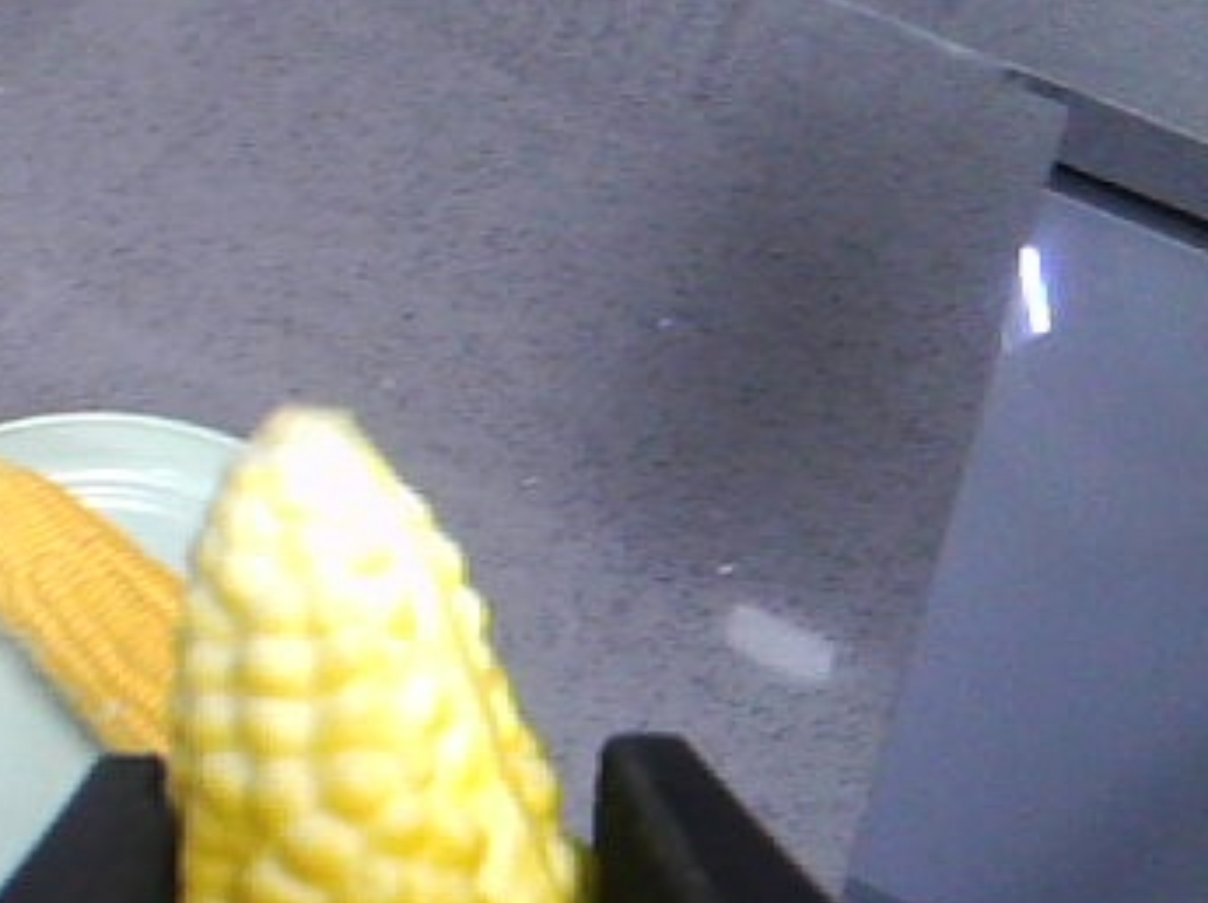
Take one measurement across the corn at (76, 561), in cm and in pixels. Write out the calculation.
True size: about 4.2 cm
Opposite edges: (6, 624), (116, 527)
Size in the image = sqrt((116 - 6)^2 + (624 - 527)^2) = 147 px
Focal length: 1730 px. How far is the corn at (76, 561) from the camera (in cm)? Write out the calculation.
Distance from the camera = focal length * true size / size in the image = 1730 * 4.2 / 147 = 49.4 cm
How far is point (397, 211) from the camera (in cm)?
68.6
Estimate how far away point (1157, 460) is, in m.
0.941
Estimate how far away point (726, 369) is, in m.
0.662
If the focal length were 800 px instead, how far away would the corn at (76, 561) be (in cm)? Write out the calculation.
Distance from the camera = focal length * true size / size in the image = 800 * 4.2 / 147 = 22.9 cm
